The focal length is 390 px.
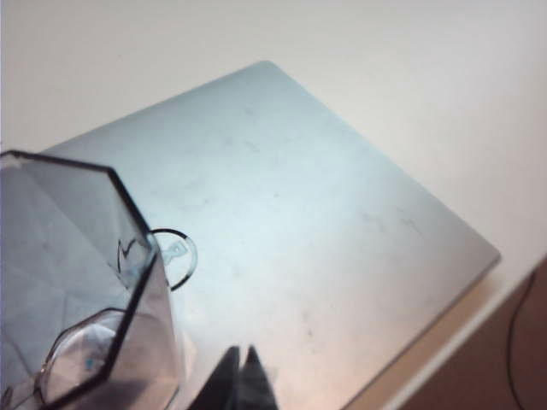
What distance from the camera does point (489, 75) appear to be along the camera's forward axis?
14.48 inches

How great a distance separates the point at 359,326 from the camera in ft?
0.644

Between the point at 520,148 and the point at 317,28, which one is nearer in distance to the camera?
the point at 520,148

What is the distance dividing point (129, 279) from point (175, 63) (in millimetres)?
227

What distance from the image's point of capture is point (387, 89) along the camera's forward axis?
0.348 metres

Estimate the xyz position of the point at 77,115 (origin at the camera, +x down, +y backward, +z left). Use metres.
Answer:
(-0.072, -0.309, 0.161)

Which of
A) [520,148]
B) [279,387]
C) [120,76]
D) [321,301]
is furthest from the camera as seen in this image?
[120,76]

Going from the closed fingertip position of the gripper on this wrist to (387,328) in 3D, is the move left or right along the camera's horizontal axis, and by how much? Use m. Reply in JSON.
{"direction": "right", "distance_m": 0.063}

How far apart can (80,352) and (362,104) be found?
272 millimetres

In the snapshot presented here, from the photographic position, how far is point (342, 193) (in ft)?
0.810

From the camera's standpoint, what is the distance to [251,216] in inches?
9.17

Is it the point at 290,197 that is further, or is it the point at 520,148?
the point at 520,148

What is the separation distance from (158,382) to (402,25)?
406mm

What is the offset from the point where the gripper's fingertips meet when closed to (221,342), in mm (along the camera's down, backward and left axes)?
(28, -93, 19)

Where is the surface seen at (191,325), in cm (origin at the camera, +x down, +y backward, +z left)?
(5.9, -19.2, 4.4)

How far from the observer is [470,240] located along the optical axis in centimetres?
23.1

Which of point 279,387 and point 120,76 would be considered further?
point 120,76

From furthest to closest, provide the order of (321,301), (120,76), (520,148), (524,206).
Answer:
(120,76), (520,148), (524,206), (321,301)

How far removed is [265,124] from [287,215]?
0.082m

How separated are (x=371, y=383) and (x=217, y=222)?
0.118 meters

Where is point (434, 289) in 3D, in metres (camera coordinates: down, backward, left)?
(0.045, -0.211, -0.083)

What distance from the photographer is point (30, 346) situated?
0.600 ft

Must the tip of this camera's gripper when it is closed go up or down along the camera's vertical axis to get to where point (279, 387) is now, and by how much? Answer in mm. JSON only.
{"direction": "down", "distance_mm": 45}

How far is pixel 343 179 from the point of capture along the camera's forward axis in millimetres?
254

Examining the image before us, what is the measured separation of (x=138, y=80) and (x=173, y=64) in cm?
3.7

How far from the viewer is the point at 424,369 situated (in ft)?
0.671

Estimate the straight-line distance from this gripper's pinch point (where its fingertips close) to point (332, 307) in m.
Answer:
0.113
